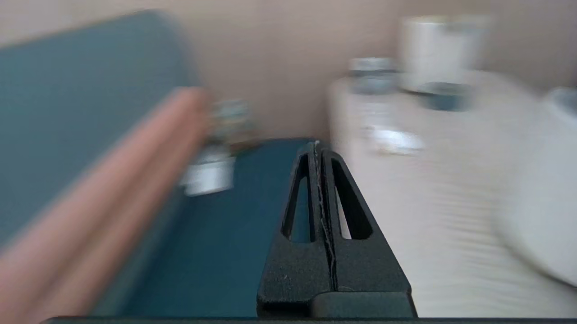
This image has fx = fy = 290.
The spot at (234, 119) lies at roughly 1.40 m from the camera.
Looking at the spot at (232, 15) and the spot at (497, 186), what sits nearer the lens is the spot at (497, 186).
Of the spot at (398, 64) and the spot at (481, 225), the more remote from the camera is the spot at (398, 64).
